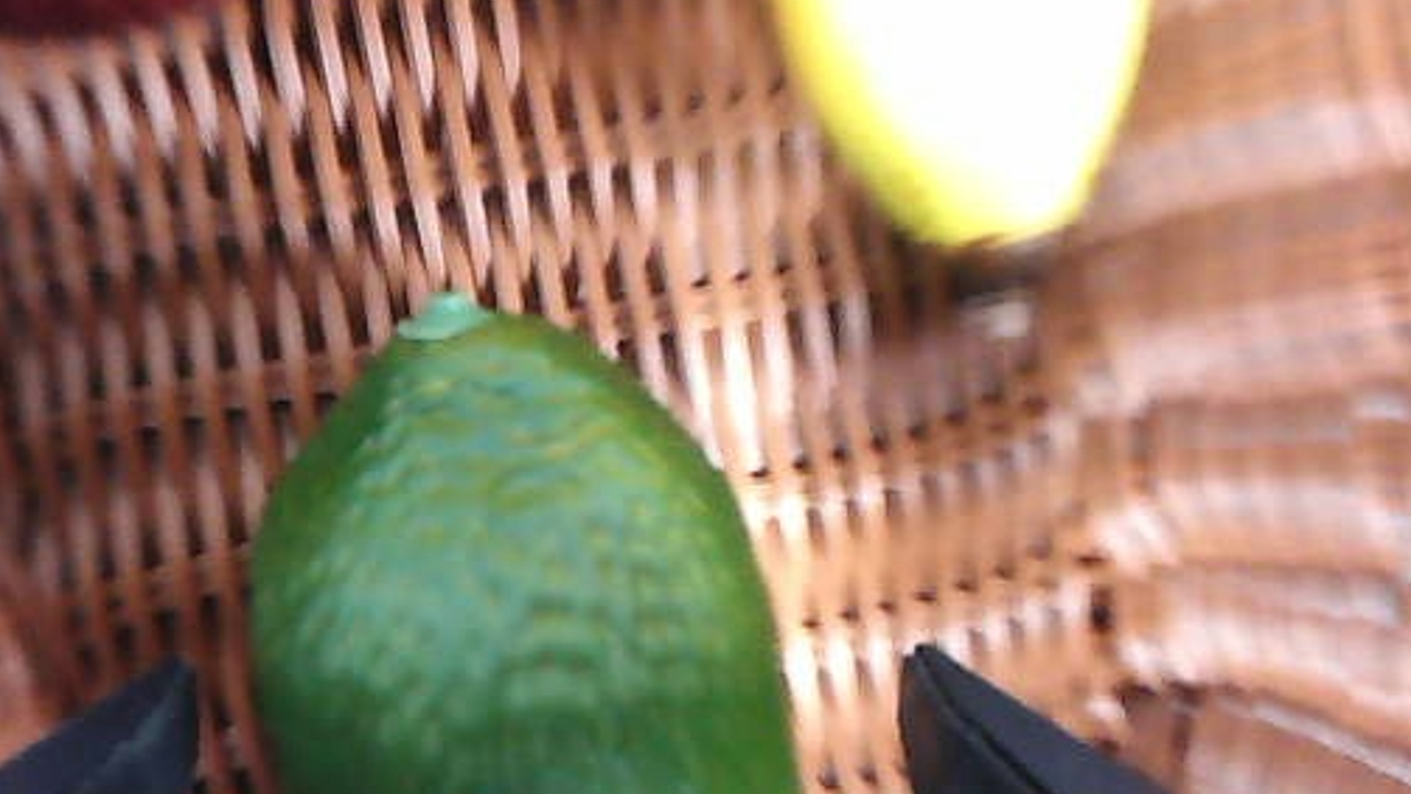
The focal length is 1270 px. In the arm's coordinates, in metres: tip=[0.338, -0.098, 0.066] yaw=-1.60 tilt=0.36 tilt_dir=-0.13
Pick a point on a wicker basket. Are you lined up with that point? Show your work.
Wicker basket: at (7, 312)
Spot straight below the gripper: (564, 689)
Error right in the image ≈ -0.065 m
Error up in the image ≈ 0.038 m
Image right, in the arm's axes = (cos(yaw), sin(yaw)) = (cos(-1.60), sin(-1.60)) = (-0.029, -1.000)
Image up, in the arm's axes = (-sin(yaw), cos(yaw)) = (1.000, -0.029)
Move = error right × image right + error up × image up = -0.065 × (-0.029, -1.000) + 0.038 × (1.000, -0.029) = (0.040, 0.064) m
Target = tip + move = (0.338, -0.098) + (0.040, 0.064) = (0.378, -0.034) m
Length of the move = √(0.040² + 0.064²) = 0.075 m
Lined up (within 0.02 m)? 0.075 ≥ 0.02, so no
